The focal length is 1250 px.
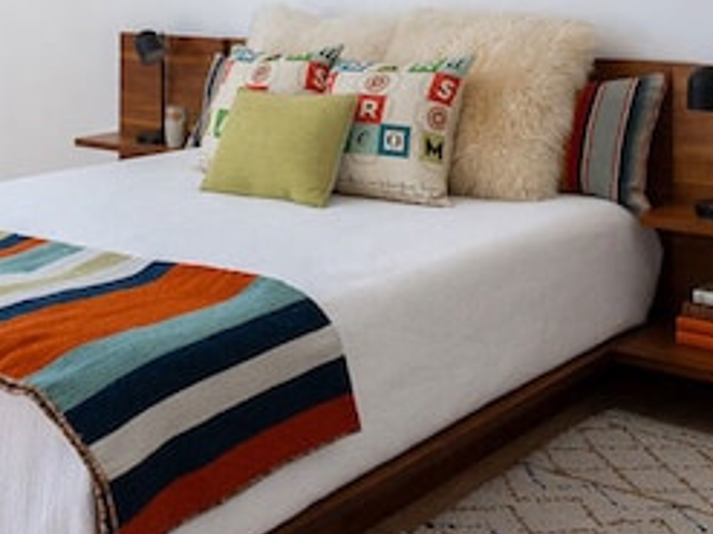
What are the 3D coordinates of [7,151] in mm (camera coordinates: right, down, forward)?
(-1439, -473, 5041)

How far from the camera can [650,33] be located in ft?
11.4

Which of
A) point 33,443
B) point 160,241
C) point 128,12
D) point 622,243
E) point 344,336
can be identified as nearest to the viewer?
point 33,443

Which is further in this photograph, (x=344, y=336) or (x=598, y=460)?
(x=598, y=460)

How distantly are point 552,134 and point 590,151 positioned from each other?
0.12 meters

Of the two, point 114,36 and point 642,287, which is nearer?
point 642,287

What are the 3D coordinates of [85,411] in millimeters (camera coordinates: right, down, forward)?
(-395, 208, 1823)

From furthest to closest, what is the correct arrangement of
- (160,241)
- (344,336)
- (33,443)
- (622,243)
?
(622,243)
(160,241)
(344,336)
(33,443)

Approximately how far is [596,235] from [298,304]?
1157 millimetres

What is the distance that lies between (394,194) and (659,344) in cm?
77

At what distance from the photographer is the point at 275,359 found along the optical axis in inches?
83.1

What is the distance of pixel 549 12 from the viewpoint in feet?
11.8

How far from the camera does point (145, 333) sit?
202 cm

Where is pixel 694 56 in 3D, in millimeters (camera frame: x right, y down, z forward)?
(912, -574, 3407)

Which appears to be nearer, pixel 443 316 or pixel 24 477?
pixel 24 477

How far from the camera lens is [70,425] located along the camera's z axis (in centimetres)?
181

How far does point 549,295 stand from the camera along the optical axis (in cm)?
296

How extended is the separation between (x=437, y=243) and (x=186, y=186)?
0.89m

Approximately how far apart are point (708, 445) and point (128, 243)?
1445mm

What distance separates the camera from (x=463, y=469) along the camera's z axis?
2891 millimetres

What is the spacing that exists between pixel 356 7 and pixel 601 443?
5.43 feet

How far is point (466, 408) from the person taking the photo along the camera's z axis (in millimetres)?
2686

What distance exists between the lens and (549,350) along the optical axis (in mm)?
2987
